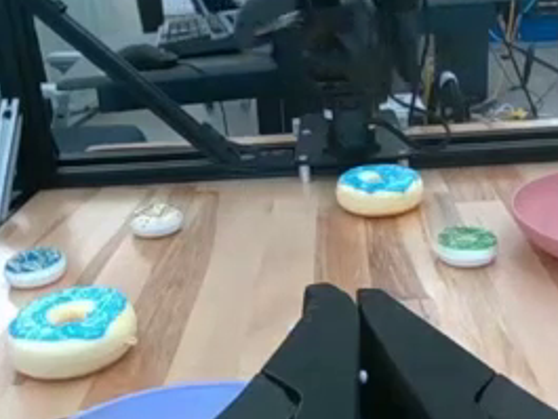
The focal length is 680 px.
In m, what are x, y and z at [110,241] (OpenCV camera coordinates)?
(-0.151, 0.028, 0.621)

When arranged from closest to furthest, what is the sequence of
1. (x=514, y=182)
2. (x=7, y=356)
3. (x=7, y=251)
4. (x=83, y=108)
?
(x=7, y=356), (x=7, y=251), (x=514, y=182), (x=83, y=108)

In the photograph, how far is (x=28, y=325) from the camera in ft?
1.420

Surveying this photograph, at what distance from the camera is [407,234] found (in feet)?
1.918

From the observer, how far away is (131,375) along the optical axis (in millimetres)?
421

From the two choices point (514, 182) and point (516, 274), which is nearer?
point (516, 274)

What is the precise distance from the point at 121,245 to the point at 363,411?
0.545m

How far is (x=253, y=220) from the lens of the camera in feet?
2.111

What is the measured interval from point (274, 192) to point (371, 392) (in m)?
0.622

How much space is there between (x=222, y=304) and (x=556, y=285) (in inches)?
9.36

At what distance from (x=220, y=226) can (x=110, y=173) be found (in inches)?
7.98

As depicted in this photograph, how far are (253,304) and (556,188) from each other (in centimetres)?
29.3

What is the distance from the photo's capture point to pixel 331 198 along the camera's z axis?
0.681 m

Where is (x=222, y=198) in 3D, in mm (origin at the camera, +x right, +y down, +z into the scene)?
(-58, -11, 707)

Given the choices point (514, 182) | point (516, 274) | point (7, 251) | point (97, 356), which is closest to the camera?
point (97, 356)

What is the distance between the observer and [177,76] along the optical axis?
1.085 m

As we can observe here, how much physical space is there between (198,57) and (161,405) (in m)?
0.901

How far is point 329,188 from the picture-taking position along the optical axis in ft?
2.324

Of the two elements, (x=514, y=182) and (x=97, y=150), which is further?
(x=97, y=150)

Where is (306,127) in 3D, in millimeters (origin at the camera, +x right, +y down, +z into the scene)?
(31, -93, 774)

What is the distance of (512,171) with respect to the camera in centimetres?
71.4

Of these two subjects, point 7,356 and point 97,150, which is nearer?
point 7,356

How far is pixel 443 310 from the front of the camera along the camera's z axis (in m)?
0.464
